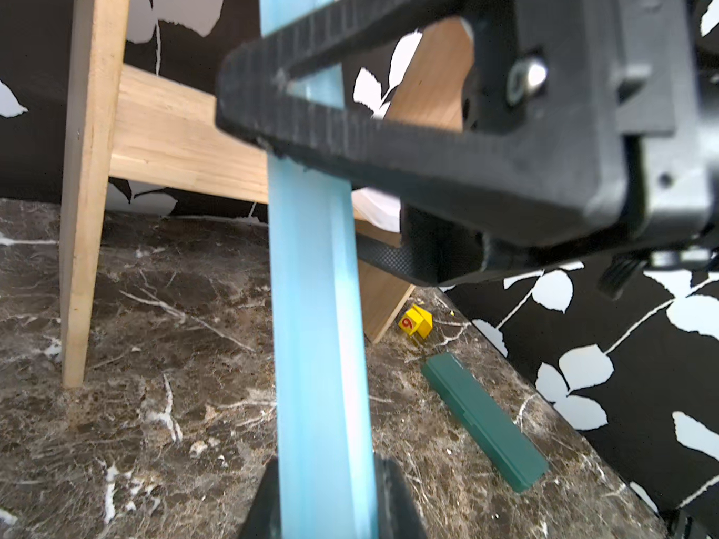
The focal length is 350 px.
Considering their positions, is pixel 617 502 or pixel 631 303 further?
pixel 631 303

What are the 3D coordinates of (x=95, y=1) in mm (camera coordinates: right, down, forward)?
(-129, -122, 167)

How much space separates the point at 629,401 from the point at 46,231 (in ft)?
3.13

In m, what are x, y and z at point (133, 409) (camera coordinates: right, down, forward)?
(-0.206, 0.120, 0.310)

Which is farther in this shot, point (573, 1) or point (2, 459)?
point (2, 459)

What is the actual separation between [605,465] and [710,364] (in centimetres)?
22.7

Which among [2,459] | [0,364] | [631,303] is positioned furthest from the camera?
[631,303]

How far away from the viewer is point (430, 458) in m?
0.43

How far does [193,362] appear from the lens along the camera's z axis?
37.9 cm

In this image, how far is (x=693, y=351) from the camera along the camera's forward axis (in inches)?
24.33

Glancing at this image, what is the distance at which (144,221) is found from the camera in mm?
520

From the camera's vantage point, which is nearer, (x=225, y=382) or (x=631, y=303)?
(x=225, y=382)

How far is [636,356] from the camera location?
66.7 cm

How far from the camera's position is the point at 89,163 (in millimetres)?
204

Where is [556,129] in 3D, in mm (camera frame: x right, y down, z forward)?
(34, -23, 64)

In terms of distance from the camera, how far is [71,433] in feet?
0.90

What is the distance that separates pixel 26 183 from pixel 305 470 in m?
0.60

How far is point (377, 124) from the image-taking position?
7.0 cm

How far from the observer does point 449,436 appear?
0.48 metres

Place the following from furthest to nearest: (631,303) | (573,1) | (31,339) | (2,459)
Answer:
(631,303)
(31,339)
(2,459)
(573,1)

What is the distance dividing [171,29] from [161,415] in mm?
445

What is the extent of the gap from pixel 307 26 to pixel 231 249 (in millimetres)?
533

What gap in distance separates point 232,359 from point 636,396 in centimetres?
71.0
